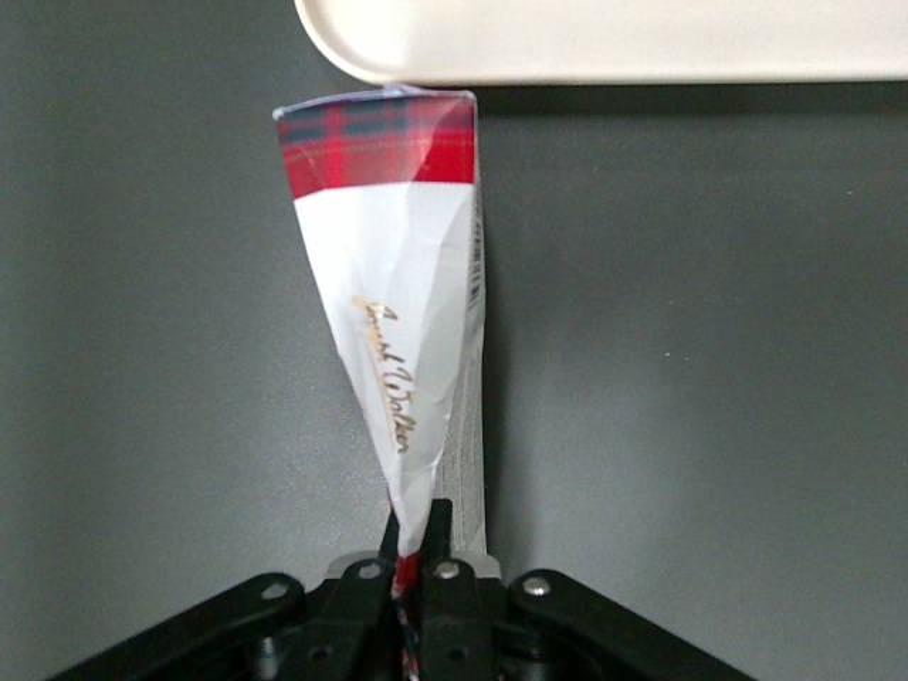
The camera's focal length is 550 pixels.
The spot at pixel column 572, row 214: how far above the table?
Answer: approx. 0 mm
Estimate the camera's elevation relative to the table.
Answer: approx. 216 mm
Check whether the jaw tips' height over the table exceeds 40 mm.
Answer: yep
